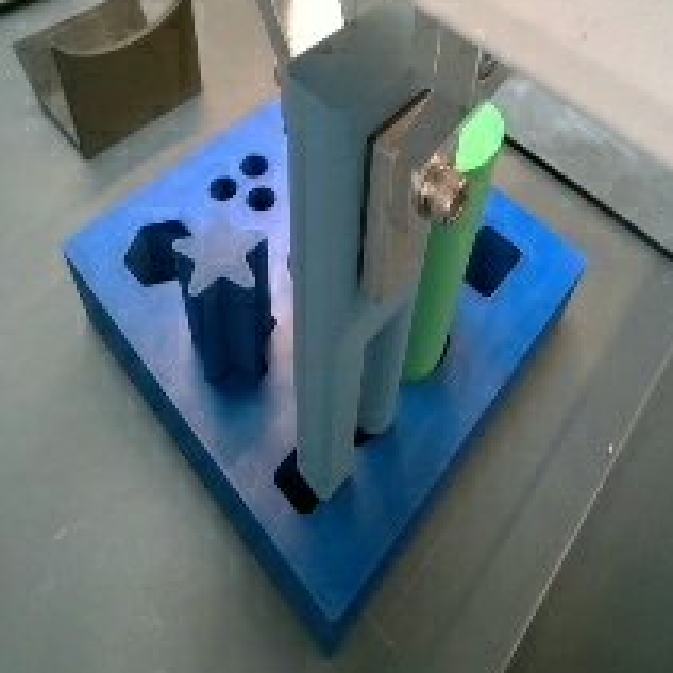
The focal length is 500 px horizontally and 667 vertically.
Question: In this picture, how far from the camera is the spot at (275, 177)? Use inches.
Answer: Roughly 13.0 inches.

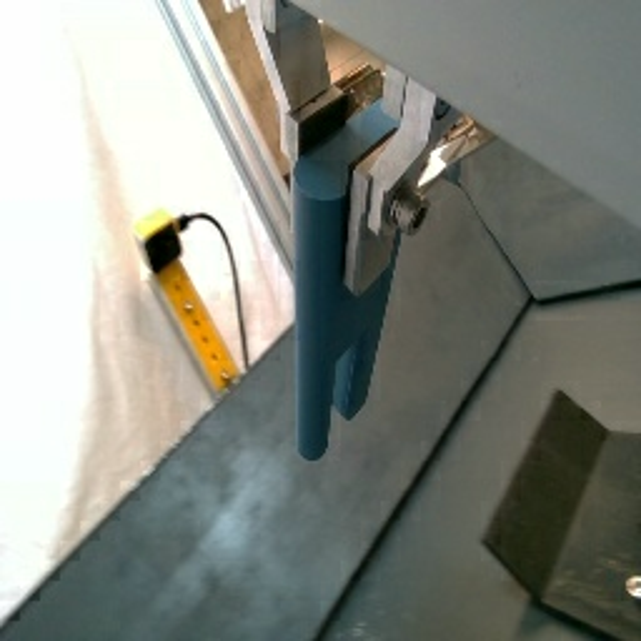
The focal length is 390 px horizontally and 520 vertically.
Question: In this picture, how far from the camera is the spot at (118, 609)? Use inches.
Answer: Roughly 13.3 inches.

